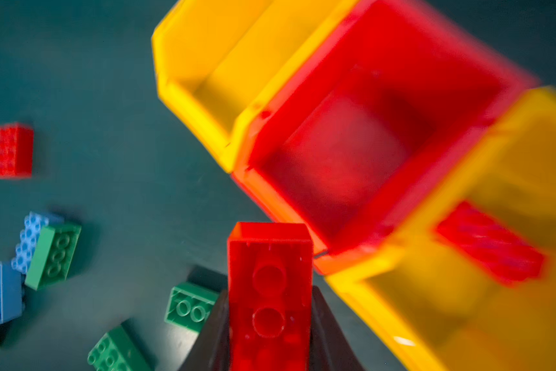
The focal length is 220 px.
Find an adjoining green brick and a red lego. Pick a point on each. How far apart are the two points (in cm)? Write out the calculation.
Adjoining green brick: at (52, 259), depth ~ 24.8 cm
Red lego: at (270, 249), depth ~ 7.6 cm
Difference in the image plane ~ 24.7 cm
Depth difference = 24.8 - 7.6 = 17.2 cm
Total distance = sqrt(difference in the image plane**2 + depth difference**2) = sqrt(24.7**2 + 17.2**2) = 30.1 cm
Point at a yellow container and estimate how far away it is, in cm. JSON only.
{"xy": [468, 331], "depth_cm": 17.9}
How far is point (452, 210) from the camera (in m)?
0.16
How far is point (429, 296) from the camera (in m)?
0.19
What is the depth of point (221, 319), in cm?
7.6
